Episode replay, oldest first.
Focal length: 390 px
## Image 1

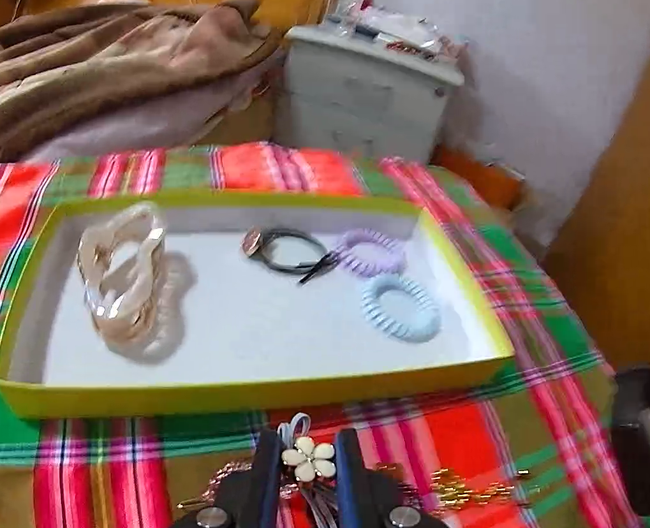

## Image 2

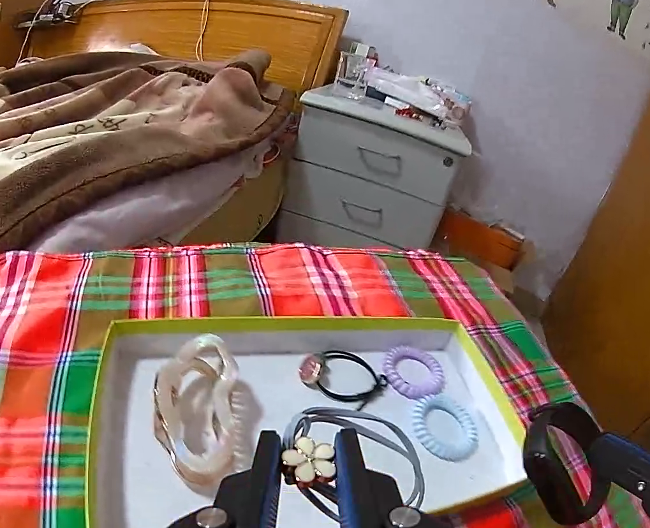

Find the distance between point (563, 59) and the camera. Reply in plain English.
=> Point (563, 59) sits about 101.1 cm away.
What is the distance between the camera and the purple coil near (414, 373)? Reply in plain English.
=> 30.4 cm.
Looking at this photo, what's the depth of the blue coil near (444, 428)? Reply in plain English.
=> That's 26.2 cm.
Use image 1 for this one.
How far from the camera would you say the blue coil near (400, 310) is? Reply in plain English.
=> Around 26.0 cm.
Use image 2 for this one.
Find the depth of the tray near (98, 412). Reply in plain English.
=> Estimated at 18.3 cm.
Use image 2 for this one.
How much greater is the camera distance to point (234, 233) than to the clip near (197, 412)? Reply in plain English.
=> Just about 60.9 cm.
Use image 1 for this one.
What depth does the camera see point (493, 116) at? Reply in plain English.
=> About 120.0 cm from the camera.
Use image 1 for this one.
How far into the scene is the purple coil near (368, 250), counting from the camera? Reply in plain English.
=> I'd estimate 30.2 cm.
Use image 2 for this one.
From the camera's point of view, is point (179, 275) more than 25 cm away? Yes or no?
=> Yes.
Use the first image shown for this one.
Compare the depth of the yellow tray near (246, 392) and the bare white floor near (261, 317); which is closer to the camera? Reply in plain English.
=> Looks like the yellow tray.
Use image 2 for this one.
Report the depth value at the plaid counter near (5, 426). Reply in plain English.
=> It's roughly 17.3 cm from the lens.
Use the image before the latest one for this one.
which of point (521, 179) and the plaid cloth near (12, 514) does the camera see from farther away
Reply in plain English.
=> Point (521, 179) is the farther one.
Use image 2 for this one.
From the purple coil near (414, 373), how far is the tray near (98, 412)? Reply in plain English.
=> I'd say 23.6 cm.
